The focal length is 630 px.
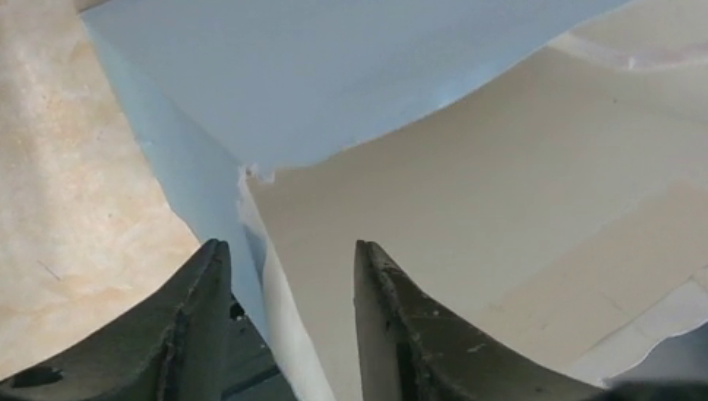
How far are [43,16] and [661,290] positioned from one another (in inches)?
12.30

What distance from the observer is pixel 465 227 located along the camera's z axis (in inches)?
11.17

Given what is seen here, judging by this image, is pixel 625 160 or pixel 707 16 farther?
pixel 625 160

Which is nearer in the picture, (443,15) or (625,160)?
(443,15)

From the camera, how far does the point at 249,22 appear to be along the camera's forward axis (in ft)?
0.72

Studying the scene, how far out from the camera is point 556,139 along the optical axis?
0.32 m

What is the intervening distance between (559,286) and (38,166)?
279 millimetres

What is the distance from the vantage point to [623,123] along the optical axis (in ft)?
1.03

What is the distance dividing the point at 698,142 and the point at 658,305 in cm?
9.5

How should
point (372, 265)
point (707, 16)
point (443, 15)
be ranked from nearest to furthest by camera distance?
point (372, 265) < point (443, 15) < point (707, 16)

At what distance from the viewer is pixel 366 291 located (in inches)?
4.83

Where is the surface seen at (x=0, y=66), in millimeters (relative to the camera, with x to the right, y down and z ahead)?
(-188, -71, 315)

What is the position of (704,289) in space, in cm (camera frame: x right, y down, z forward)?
(12.0, 3.0, 23.2)

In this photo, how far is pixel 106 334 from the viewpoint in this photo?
87mm

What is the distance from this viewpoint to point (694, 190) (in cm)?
26.9

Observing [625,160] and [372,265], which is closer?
[372,265]

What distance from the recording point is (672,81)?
29.6 cm

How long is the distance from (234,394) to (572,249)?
305 millimetres

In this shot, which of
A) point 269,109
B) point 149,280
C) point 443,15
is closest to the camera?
point 269,109

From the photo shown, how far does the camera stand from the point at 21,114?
32.9 centimetres

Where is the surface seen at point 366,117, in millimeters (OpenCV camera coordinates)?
(2, -18, 135)

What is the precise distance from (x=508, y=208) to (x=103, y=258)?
0.25 metres

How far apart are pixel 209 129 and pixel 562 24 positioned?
86mm
